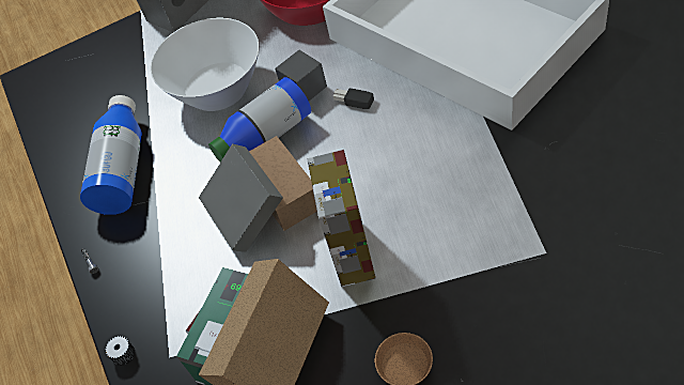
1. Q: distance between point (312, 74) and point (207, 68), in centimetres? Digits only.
15
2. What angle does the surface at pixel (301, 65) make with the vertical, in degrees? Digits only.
90
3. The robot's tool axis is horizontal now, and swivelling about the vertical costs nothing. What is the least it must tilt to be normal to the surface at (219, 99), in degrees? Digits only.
27
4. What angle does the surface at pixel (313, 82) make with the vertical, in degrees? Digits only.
0
